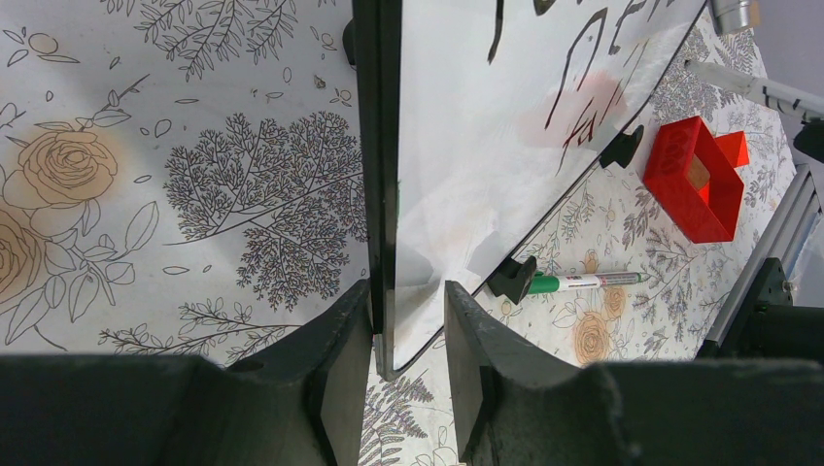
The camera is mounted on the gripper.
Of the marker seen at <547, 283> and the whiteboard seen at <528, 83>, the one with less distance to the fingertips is the whiteboard.
